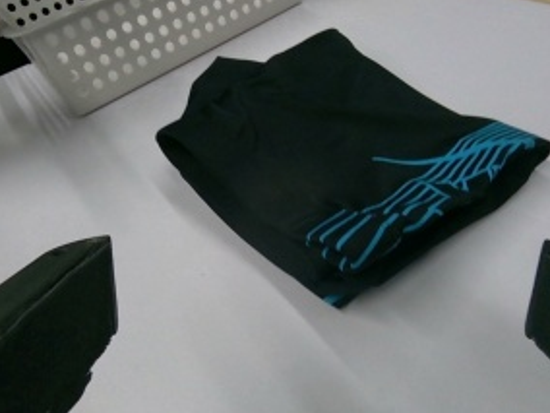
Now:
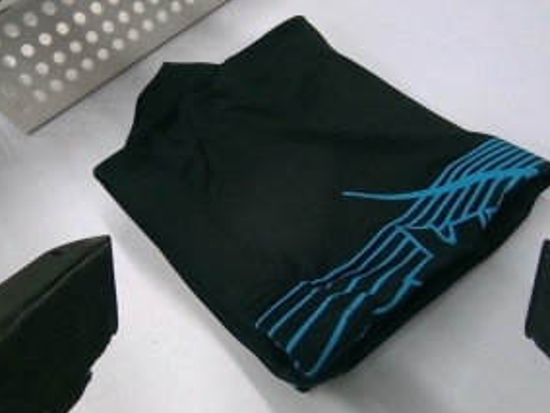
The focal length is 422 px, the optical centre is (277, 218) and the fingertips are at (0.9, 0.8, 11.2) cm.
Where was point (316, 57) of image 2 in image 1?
[347, 58]
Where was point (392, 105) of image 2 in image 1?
[412, 96]
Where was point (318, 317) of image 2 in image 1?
[361, 226]
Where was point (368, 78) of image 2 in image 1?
[391, 76]
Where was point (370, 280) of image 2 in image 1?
[401, 208]
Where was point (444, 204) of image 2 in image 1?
[458, 166]
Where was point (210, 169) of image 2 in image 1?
[258, 137]
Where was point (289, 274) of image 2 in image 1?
[331, 208]
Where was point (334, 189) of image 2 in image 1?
[364, 155]
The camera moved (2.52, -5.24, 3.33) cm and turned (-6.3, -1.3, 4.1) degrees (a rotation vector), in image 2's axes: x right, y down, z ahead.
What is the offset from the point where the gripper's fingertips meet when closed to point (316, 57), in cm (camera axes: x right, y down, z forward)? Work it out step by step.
Match in image 1: (347, 58)
Lens distortion: small
Corrected for the turn = (347, 58) rotated by (6.3, 1.3, -4.1) degrees = (347, -4)
Shift in y = -4 - 57 = -61 px
Pixels from centre = -4 - 218 = -222 px
Depth = (focal length × move down - pixels from centre × move ahead) / shift = (422 × (-5.24) - (-222) × 3.33) / (-61) = (-2211.28 - (-739.26)) / (-61) = -1472.02 / (-61) = 24.1 cm
Right of the camera = (x - centre x) × depth / focal length = (316 - 277) × 24.1 / 422 = 2.2 cm
Down from the camera = (y - centre y) × depth / focal length = (57 - 218) × 24.1 / 422 = -9.2 cm
From the fingertips = (right, down, depth) - fingertips = (2.2, -9.2, 24.1) - (0.9, 0.8, 11.2) = (1.3, -10.0, 12.9) cm
Would closing now pinch that exact spot? no
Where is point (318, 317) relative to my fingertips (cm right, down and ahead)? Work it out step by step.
Match in image 1: (361, 226)
Lens distortion: small
Corrected for the turn = (361, 226) rotated by (6.3, 1.3, -4.1) degrees = (370, 173)
Shift in y = 173 - 317 = -144 px
Pixels from centre = 173 - 218 = -45 px
Depth = (focal length × move down - pixels from centre × move ahead) / shift = (422 × (-5.24) - (-45) × 3.33) / (-144) = (-2211.28 - (-149.85)) / (-144) = -2061.43 / (-144) = 14.3 cm
Right of the camera = (x - centre x) × depth / focal length = (318 - 277) × 14.3 / 422 = 1.4 cm
Down from the camera = (y - centre y) × depth / focal length = (317 - 218) × 14.3 / 422 = 3.4 cm
From the fingertips = (right, down, depth) - fingertips = (1.4, 3.4, 14.3) - (0.9, 0.8, 11.2) = (0.5, 2.6, 3.1) cm
Would closing now pinch that exact spot? no
